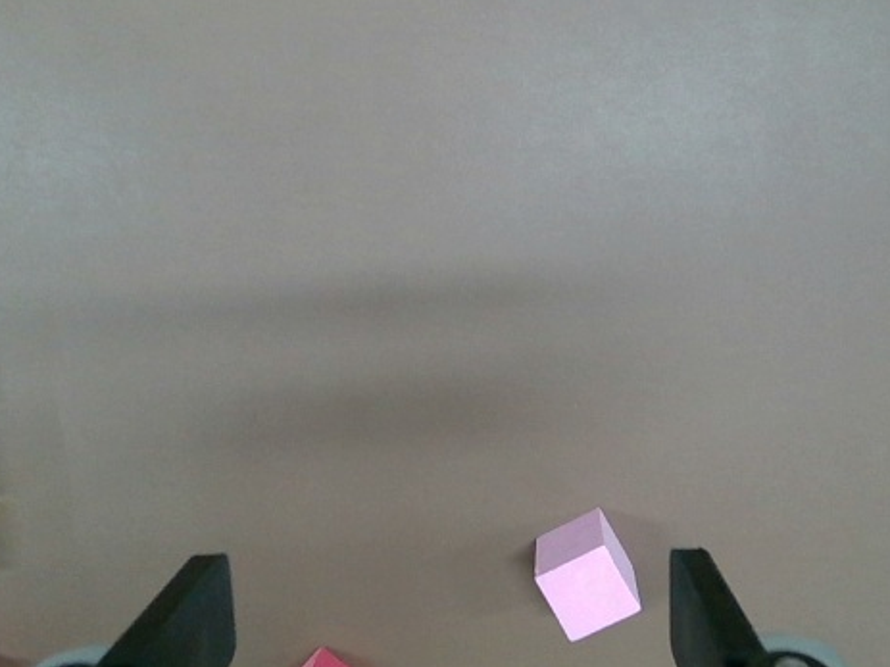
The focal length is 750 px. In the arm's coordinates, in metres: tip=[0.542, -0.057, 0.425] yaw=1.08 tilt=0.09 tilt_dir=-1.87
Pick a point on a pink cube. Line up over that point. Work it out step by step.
Pink cube: at (585, 573)
Where the gripper would land: (529, 293)
Gap right in the picture ≈ 0.043 m
Gap up in the picture ≈ -0.203 m
Picture right, in the arm's axes = (cos(yaw), sin(yaw)) = (cos(1.08), sin(1.08)) = (0.471, 0.882)
Picture up, in the arm's axes = (-sin(yaw), cos(yaw)) = (-0.882, 0.471)
Move = gap right × picture right + gap up × picture up = 0.043 × (0.471, 0.882) + (-0.203) × (-0.882, 0.471) = (0.199, -0.058) m
New position = tip + move = (0.542, -0.057) + (0.199, -0.058) = (0.741, -0.115) m
Length of the move = √(0.199² + (-0.058)²) = 0.207 m
Lined up already (within 0.02 m)? 0.207 ≥ 0.02, so no
